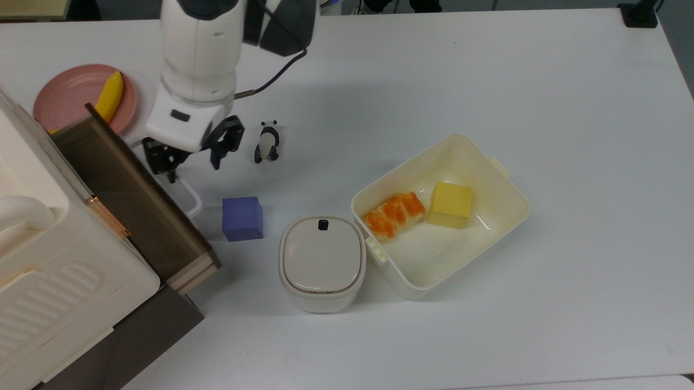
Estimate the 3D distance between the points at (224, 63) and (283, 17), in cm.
9.7
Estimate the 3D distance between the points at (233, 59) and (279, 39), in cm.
7.5
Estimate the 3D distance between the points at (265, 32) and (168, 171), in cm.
26.6
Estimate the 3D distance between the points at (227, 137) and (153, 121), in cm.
19.9
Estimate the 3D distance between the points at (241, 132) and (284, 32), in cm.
19.7
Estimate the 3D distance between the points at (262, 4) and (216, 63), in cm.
9.8
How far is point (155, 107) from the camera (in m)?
0.56
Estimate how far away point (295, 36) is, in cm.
57.3
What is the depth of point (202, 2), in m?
0.47
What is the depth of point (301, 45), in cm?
59.3
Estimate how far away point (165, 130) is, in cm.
55.5
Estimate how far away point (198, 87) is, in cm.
54.3
